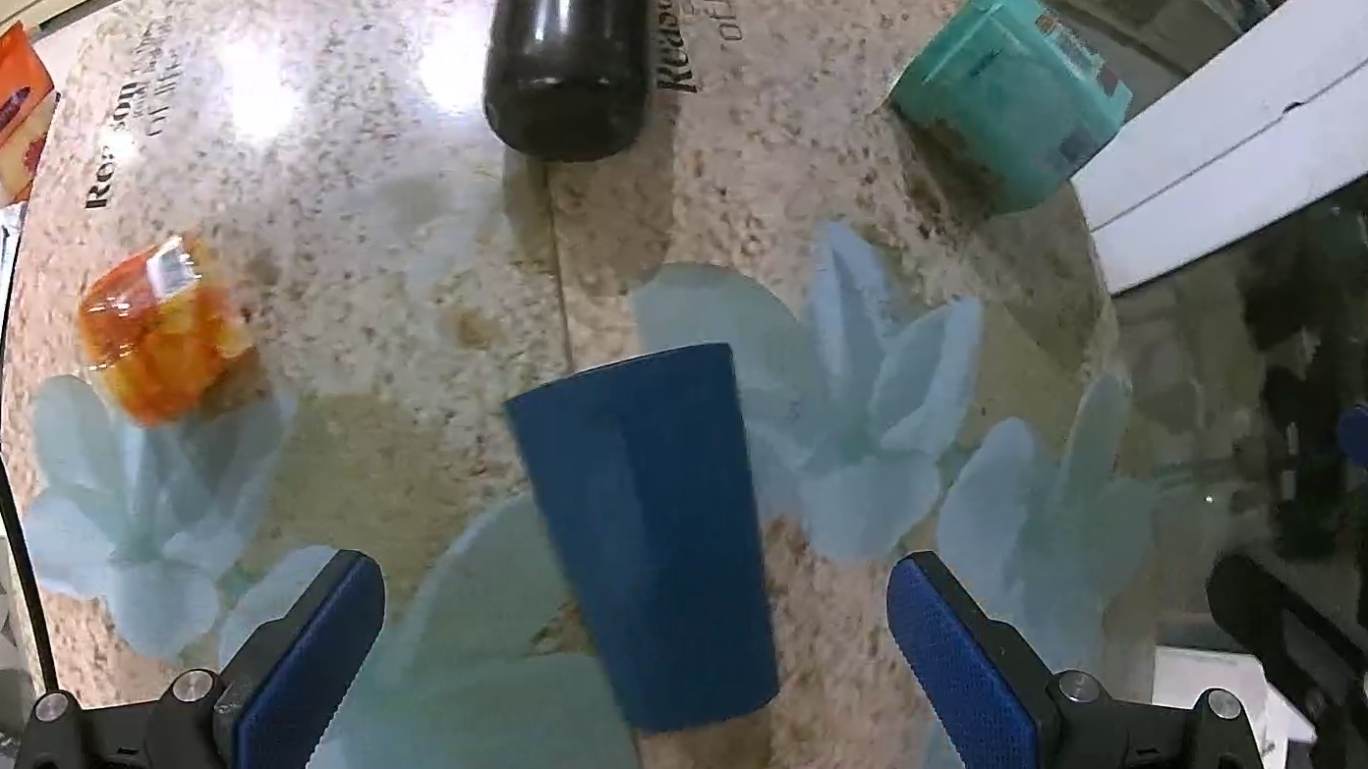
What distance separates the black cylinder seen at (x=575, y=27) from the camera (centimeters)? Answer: about 19.3 cm
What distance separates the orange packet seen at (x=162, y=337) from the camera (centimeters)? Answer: about 16.0 cm
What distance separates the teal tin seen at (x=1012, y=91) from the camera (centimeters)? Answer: about 20.9 cm
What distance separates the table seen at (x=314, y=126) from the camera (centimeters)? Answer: about 23.8 cm
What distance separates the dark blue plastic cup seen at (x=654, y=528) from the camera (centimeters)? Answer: about 16.5 cm
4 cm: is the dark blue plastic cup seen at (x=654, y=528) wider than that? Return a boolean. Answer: true
